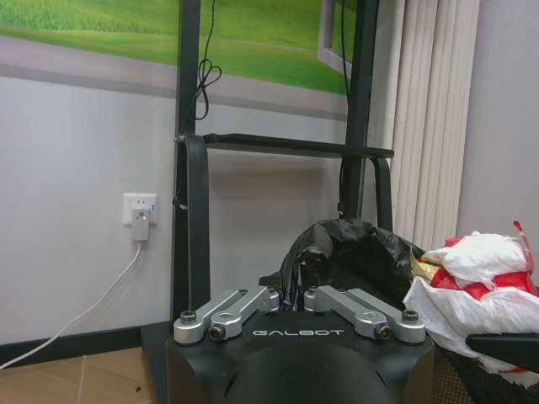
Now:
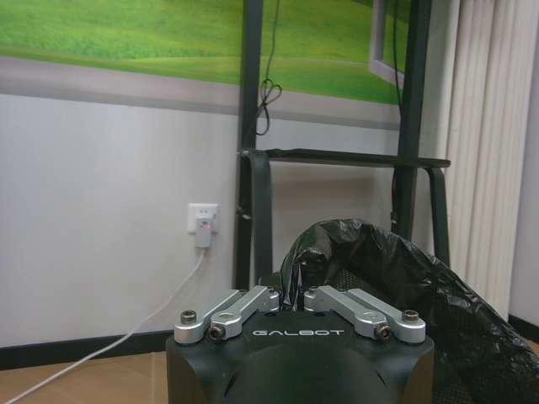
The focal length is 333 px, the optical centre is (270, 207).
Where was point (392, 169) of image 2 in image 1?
[339, 160]
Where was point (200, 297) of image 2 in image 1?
[139, 292]
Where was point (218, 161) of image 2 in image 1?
[156, 147]
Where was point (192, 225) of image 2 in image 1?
[128, 217]
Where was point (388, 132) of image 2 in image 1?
[336, 122]
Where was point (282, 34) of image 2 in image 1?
[226, 14]
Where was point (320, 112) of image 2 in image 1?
[267, 99]
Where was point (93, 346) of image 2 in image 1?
[12, 352]
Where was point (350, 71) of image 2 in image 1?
[298, 58]
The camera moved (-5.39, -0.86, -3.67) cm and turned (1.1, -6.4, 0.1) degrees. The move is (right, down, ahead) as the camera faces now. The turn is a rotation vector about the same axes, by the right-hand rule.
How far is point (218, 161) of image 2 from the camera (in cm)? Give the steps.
Match in image 1: (156, 147)
Lens distortion: small
With the camera's turn undone = (156, 147) rotated by (-1.1, 6.4, -0.1) degrees = (196, 155)
Parallax in x = 196 - 218 = -22 px
Pixels from centre = 196 - 270 = -74 px
Depth = (focal length * move right - pixels from centre * move ahead) / parallax = (333 * (-5.39) - (-74) * (-3.67)) / (-22) = (-1794.87 - 271.58) / (-22) = -2066.45 / (-22) = 93.9 cm
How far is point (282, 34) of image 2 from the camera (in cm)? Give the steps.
Match in image 1: (226, 14)
Lens distortion: small
With the camera's turn undone = (226, 14) rotated by (-1.1, 6.4, -0.1) degrees = (263, 24)
Parallax in x = 263 - 282 = -19 px
Pixels from centre = 263 - 270 = -7 px
Depth = (focal length * move right - pixels from centre * move ahead) / parallax = (333 * (-5.39) - (-7) * (-3.67)) / (-19) = (-1794.87 - 25.69) / (-19) = -1820.56 / (-19) = 95.8 cm
